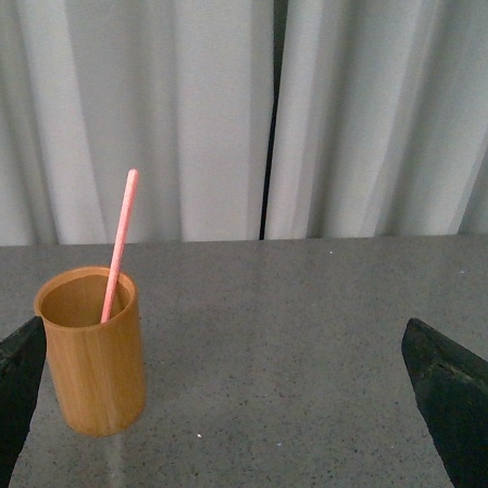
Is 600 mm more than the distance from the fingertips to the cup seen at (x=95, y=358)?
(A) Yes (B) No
(A) Yes
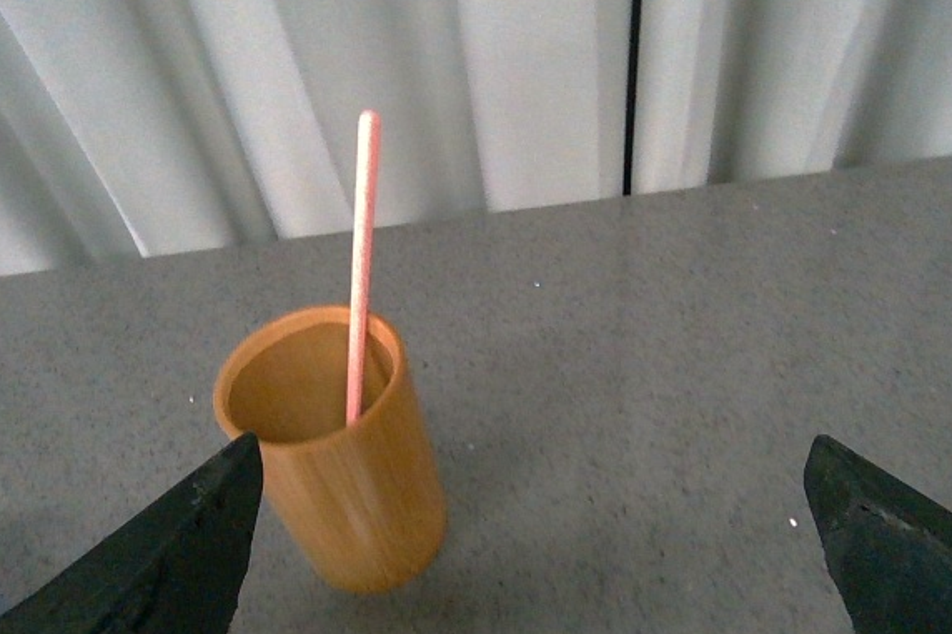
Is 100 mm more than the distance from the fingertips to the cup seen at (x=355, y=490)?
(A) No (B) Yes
(A) No
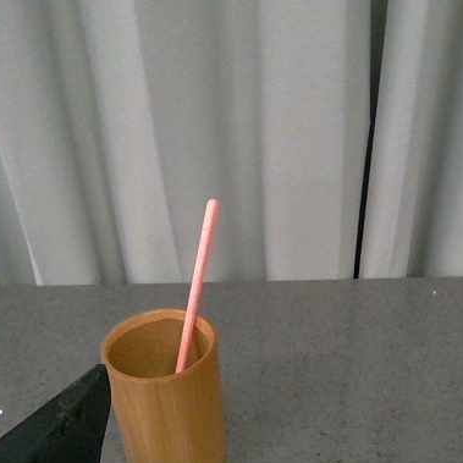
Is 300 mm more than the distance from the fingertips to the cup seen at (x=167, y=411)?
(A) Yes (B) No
(A) Yes
